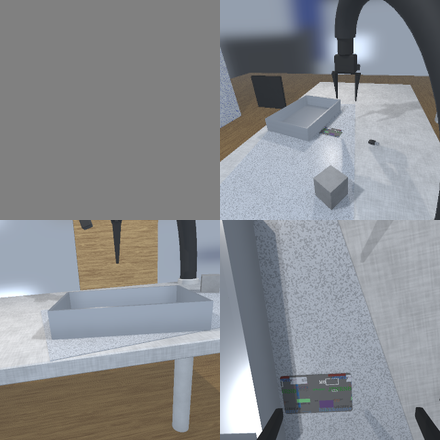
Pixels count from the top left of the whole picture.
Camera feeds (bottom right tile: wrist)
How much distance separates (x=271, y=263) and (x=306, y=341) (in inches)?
3.56

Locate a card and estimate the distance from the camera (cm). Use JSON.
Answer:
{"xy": [317, 393], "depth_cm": 24.7}

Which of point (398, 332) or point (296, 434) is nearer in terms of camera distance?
point (398, 332)

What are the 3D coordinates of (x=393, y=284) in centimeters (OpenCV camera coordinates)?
(6.7, -4.8, 20.7)

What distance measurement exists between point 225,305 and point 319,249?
0.117 meters

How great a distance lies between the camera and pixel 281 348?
0.234 metres

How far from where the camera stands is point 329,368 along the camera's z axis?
238 mm

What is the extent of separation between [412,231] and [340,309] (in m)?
0.106

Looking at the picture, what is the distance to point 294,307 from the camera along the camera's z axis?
220mm

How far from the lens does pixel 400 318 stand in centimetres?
21.7

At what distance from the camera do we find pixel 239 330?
17.2 cm

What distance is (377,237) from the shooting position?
0.644 ft

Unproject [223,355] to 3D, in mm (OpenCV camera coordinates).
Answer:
(-123, 30, 238)

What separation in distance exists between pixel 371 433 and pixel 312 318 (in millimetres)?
173

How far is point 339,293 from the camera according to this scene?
0.213 m

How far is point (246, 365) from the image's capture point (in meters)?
0.181
